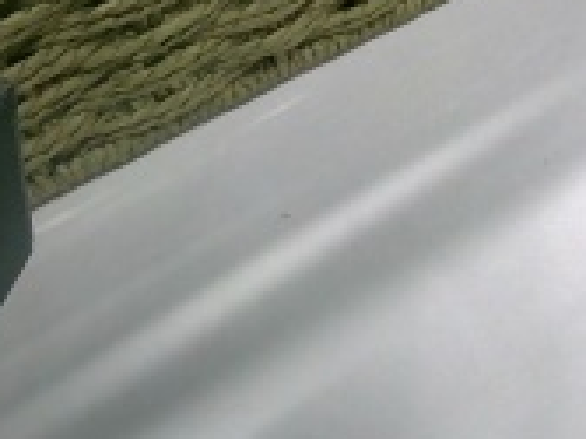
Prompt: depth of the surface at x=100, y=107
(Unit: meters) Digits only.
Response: 0.148

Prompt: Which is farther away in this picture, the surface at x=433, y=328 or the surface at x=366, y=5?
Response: surface at x=366, y=5

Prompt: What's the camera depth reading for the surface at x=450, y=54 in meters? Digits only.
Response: 0.182

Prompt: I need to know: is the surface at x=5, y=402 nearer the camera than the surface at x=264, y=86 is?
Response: yes

